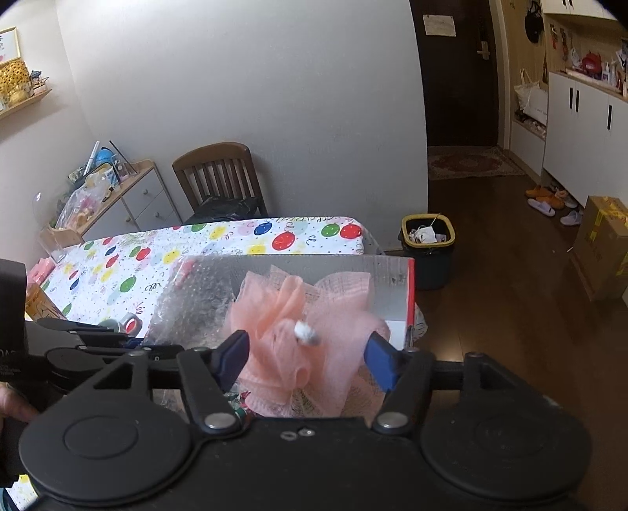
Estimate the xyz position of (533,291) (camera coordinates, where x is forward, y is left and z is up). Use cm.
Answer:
(114.7, -113.9, -11.4)

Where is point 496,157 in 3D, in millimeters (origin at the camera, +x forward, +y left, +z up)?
(2187, -1768, 1036)

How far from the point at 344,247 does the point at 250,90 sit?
912mm

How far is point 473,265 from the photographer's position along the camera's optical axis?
4.480 ft

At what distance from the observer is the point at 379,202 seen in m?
1.33

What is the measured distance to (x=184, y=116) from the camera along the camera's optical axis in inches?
43.47

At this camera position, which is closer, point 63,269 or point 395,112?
point 63,269

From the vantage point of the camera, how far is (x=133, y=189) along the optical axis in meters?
1.11

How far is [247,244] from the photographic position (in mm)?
563

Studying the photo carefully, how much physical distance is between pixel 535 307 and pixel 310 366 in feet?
4.76

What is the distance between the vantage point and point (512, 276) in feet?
4.11

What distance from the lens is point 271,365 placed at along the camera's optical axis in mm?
129

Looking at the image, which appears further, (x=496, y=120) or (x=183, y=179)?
(x=496, y=120)

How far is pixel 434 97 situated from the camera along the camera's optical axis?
7.046ft

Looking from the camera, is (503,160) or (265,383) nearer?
(265,383)

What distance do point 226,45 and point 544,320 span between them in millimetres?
1828

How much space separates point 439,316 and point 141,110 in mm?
1678

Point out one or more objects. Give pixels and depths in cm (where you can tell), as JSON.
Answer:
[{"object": "pouf", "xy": [297, 333]}, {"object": "bin", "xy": [427, 239], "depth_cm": 117.1}]
